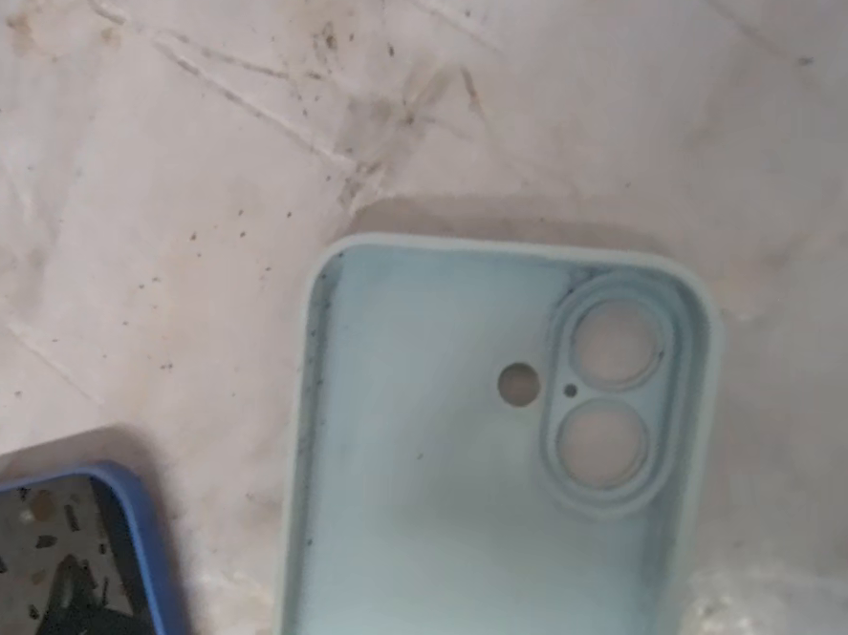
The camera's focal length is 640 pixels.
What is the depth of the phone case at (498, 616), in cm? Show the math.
Actual size ~ 7.9 cm
Opposite edges: (282, 595), (674, 634)
Size in the image = sqrt((674 - 282)**2 + (634 - 595)**2) = 394 px
Distance from the camera = focal length * actual size / size in the image = 640 * 7.9 / 394 = 12.8 cm
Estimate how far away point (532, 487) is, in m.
0.127
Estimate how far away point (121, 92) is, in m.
0.141
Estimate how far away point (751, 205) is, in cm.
11.2
